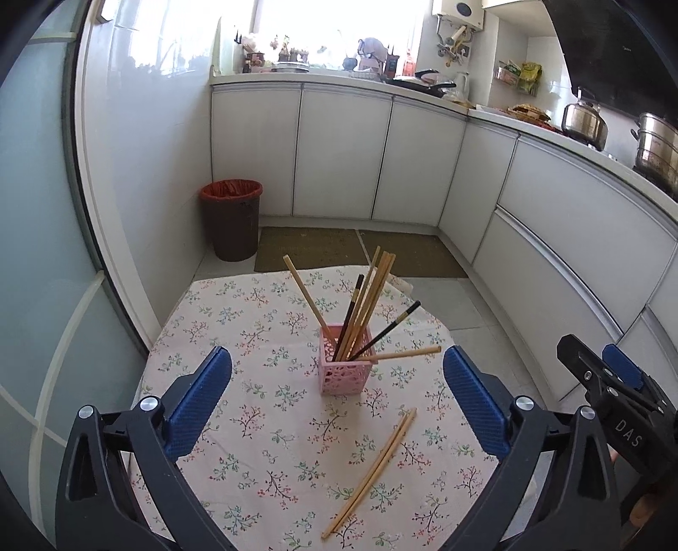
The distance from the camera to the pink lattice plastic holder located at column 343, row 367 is 34.7cm.
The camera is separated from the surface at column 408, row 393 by 41.1cm.
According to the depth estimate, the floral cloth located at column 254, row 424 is 33.6cm from the camera.
